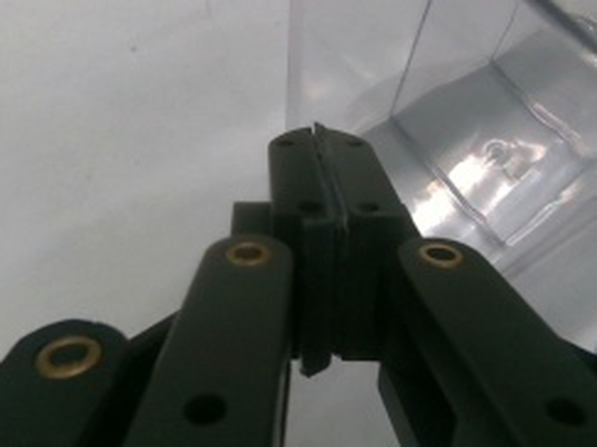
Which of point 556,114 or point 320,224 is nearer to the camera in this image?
point 320,224

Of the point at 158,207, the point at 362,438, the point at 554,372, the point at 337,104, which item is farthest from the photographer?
the point at 337,104

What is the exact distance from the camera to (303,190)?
9.9cm

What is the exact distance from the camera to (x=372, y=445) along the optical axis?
0.416ft

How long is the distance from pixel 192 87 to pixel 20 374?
12.4cm

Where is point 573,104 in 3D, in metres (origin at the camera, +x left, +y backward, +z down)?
(-0.091, -0.179, -0.039)

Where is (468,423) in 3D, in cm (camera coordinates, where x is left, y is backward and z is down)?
(-1.9, -6.2, 2.3)

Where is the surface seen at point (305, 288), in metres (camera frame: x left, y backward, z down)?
(-0.001, -0.091, 0.011)

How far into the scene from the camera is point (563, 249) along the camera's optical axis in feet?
0.495

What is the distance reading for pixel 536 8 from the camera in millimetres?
197

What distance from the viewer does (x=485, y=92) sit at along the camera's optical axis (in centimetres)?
17.9

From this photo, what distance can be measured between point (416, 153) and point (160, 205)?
79mm

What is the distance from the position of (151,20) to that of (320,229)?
0.413 feet

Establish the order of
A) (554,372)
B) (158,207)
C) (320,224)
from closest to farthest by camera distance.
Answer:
(554,372)
(320,224)
(158,207)

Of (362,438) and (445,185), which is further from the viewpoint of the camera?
(445,185)

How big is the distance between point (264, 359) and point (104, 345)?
0.81 inches

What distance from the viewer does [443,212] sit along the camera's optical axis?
0.156m

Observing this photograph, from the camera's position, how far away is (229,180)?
0.155 m

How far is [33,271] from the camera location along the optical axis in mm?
140

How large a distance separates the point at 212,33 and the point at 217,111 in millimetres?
32

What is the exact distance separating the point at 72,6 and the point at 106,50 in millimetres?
25

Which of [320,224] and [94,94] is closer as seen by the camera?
[320,224]

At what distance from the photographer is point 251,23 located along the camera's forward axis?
180mm
